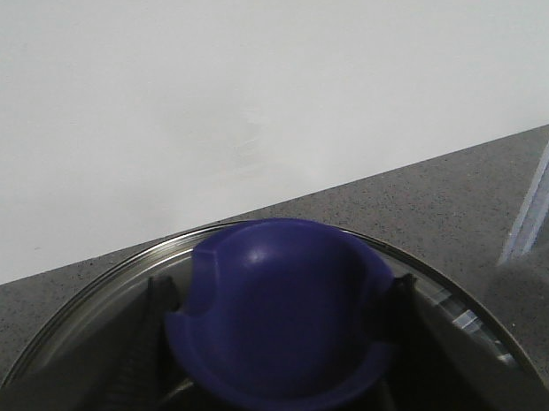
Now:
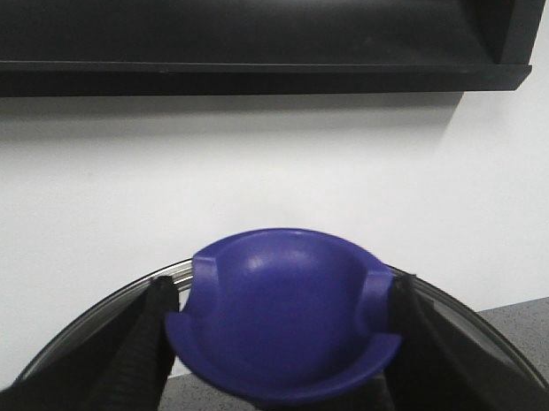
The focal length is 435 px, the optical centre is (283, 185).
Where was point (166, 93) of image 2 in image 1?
out of view
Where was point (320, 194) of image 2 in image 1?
[190, 24]
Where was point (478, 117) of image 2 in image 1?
out of view
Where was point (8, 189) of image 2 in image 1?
out of view
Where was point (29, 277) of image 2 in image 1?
out of view
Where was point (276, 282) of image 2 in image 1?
moved
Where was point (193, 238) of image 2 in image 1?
[9, 91]
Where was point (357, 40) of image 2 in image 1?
out of view
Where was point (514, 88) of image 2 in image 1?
out of view
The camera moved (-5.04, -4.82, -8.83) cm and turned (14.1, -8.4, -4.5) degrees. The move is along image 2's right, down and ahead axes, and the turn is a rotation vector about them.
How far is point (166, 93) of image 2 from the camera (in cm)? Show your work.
Match in image 1: out of view, so can't triangulate
Depth ≈ 30.2 cm
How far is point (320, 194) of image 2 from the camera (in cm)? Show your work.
Match in image 1: (190, 24)
Lens distortion: small
Corrected for the turn = (190, 24) rotated by (-14.1, 8.4, 4.5) degrees = (267, 136)
Disparity in y = 136 - 194 = -58 px
Pixels from centre = 136 - 185 = -49 px
Depth = (focal length * move down - pixels from centre * move ahead) / disparity = (435 * (-4.82) - (-49) * (-8.83)) / (-58) = (-2096.7 - 432.67) / (-58) = -2529.37 / (-58) = 43.6 cm
